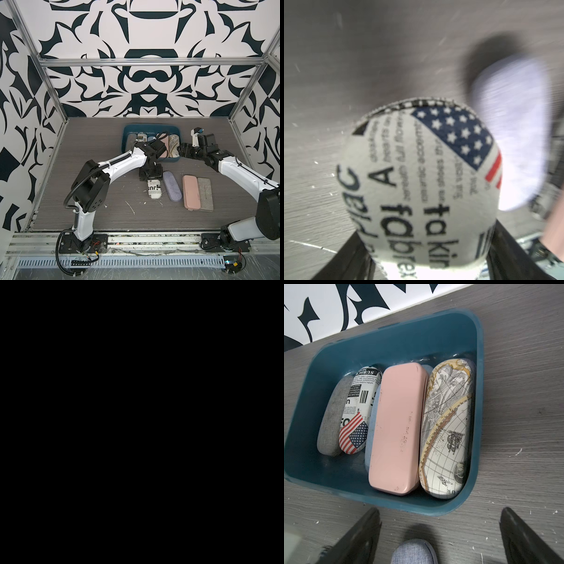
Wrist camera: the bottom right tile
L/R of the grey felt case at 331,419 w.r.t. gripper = left
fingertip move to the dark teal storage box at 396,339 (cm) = left: 8.2, up: 9.0 and forward: 24.0
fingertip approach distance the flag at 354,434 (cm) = 17.5
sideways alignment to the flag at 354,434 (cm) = left: 15.5
